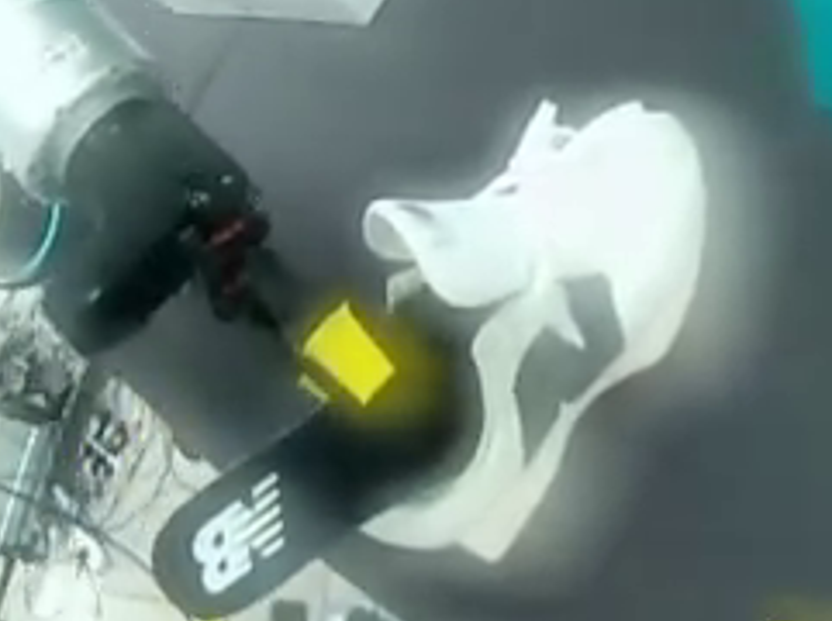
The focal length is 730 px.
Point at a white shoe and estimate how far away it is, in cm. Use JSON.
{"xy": [574, 246], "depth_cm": 36.8}
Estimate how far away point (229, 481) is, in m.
0.305
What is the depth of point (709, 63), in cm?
44.0
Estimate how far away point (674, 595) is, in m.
0.382
